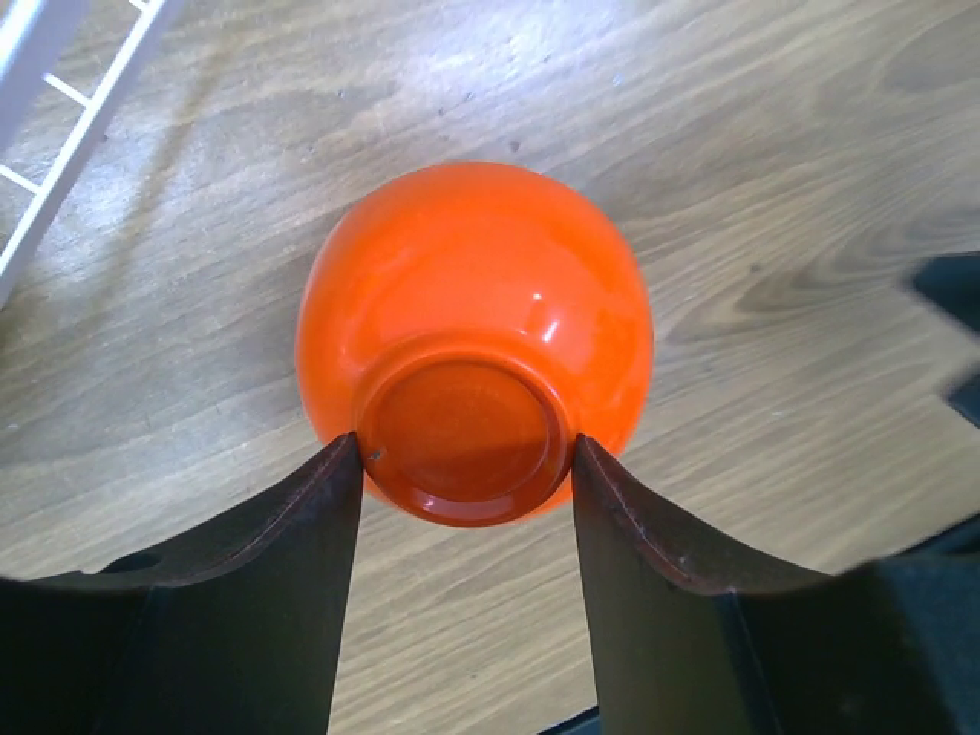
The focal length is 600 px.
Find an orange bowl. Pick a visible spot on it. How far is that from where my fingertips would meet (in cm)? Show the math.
Where the fingertips would meet: at (468, 450), depth ≈ 14.9 cm
Orange bowl: at (475, 333), depth ≈ 13.4 cm
Forward = object depth - fingertip depth = 13.4 - 14.9 = -1.5 cm
Right of the fingertips ≈ 0.2 cm
Down from the fingertips ≈ -2.8 cm
Straight-line distance = √(forward² + right² + down²) = √((-1.5)² + 0.2² + (-2.8)²) = 3.2 cm
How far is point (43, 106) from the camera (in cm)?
17.9
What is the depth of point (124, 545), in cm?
22.8
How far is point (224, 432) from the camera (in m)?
0.224
